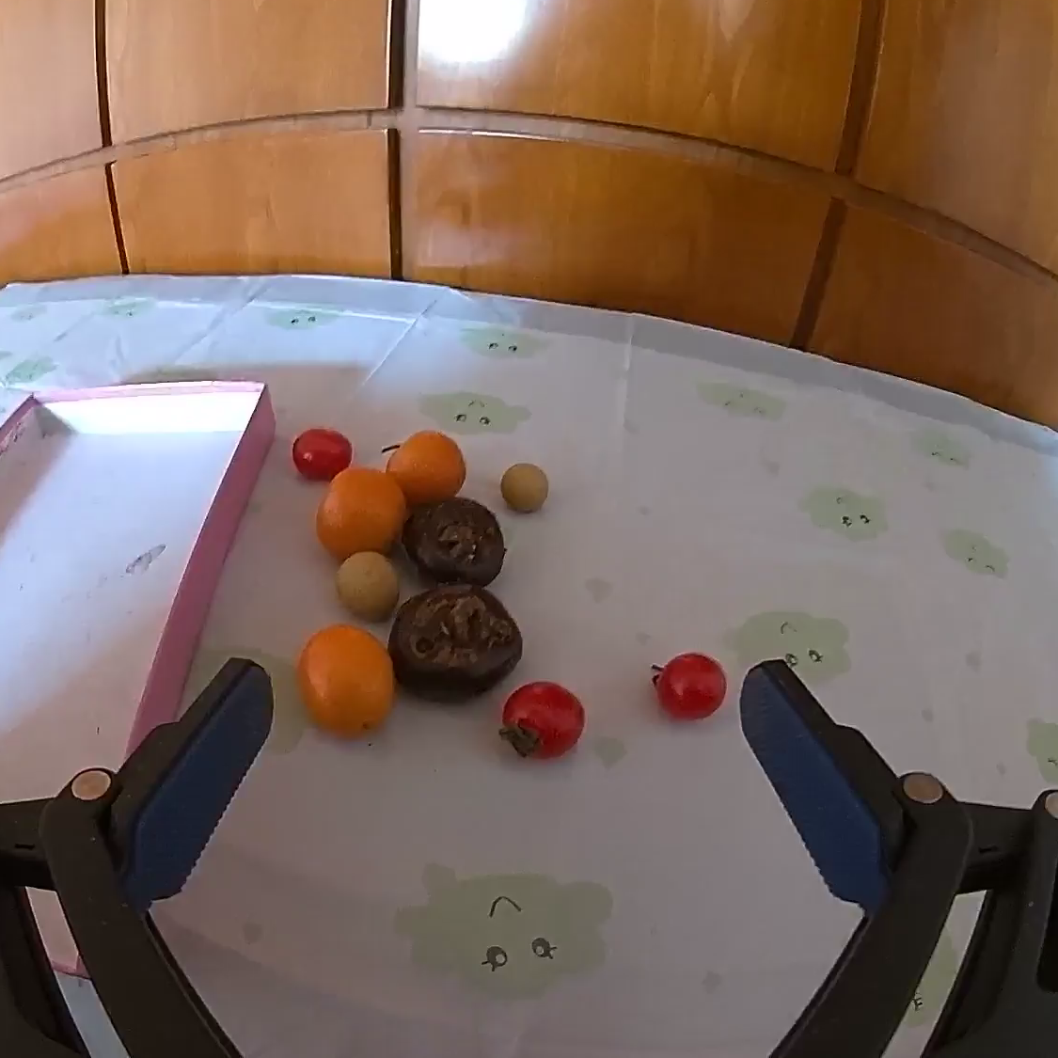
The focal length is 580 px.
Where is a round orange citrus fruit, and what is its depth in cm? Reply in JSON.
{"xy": [347, 686], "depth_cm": 17.8}
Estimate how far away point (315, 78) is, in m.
0.40
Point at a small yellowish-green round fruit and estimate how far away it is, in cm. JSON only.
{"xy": [368, 580], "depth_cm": 22.5}
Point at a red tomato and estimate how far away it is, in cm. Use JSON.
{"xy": [541, 716], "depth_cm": 18.0}
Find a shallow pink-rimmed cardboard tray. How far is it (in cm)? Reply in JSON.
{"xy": [75, 550], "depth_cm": 23.1}
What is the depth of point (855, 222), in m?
0.39
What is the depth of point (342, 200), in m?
0.48
